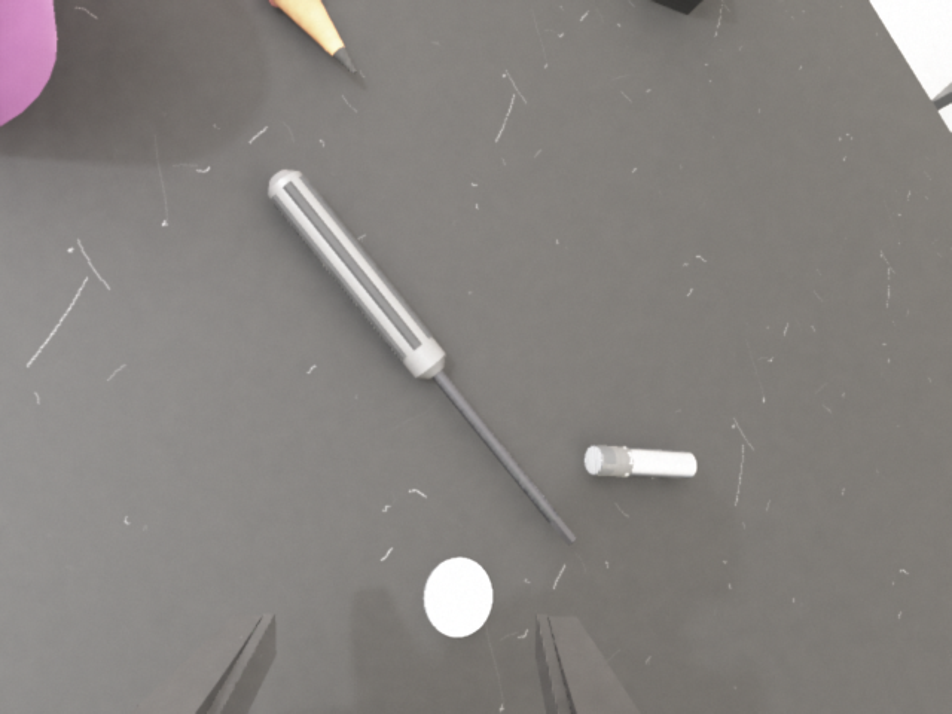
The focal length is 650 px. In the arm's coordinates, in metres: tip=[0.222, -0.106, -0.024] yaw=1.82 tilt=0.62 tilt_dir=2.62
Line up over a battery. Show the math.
Battery: pixel (638, 463)
Where the gripper would land if lowered straight down: (320, 611)
Gap right in the picture ≈ 0.107 m
Gap up in the picture ≈ 0.046 m
Picture right, in the arm's axes = (cos(yaw), sin(yaw)) = (cos(1.82), sin(1.82)) = (-0.247, 0.969)
Picture up, in the arm's axes = (-sin(yaw), cos(yaw)) = (-0.969, -0.247)
Move = gap right · picture right + gap up · picture up = 0.107 · (-0.247, 0.969) + 0.046 · (-0.969, -0.247) = (-0.071, 0.092) m
Target = tip + move = (0.222, -0.106) + (-0.071, 0.092) = (0.151, -0.014) m
Length of the move = √((-0.071)² + 0.092²) = 0.116 m
Lined up before moving (within 0.02 m)? 0.116 ≥ 0.02, so no
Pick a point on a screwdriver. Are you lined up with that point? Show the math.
Screwdriver: pixel (387, 311)
Where the gripper would land if lowered straight down: (320, 611)
Gap right in the picture ≈ 0.010 m
Gap up in the picture ≈ 0.085 m
Picture right, in the arm's axes = (cos(yaw), sin(yaw)) = (cos(1.82), sin(1.82)) = (-0.247, 0.969)
Picture up, in the arm's axes = (-sin(yaw), cos(yaw)) = (-0.969, -0.247)
Move = gap right · picture right + gap up · picture up = 0.010 · (-0.247, 0.969) + 0.085 · (-0.969, -0.247) = (-0.085, -0.011) m
Target = tip + move = (0.222, -0.106) + (-0.085, -0.011) = (0.137, -0.117) m
Length of the move = √((-0.085)² + (-0.011)²) = 0.086 m
Lined up (within 0.02 m)? 0.086 ≥ 0.02, so no
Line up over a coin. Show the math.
Coin: pixel (457, 597)
Where the gripper would land if lowered straight down: (320, 611)
Gap right in the picture ≈ 0.040 m
Gap up in the picture ≈ 0.003 m
Picture right, in the arm's axes = (cos(yaw), sin(yaw)) = (cos(1.82), sin(1.82)) = (-0.247, 0.969)
Picture up, in the arm's axes = (-sin(yaw), cos(yaw)) = (-0.969, -0.247)
Move = gap right · picture right + gap up · picture up = 0.040 · (-0.247, 0.969) + 0.003 · (-0.969, -0.247) = (-0.013, 0.038) m
Target = tip + move = (0.222, -0.106) + (-0.013, 0.038) = (0.209, -0.068) m
Length of the move = √((-0.013)² + 0.038²) = 0.040 m
Lined up before moving (within 0.02 m)? 0.040 ≥ 0.02, so no
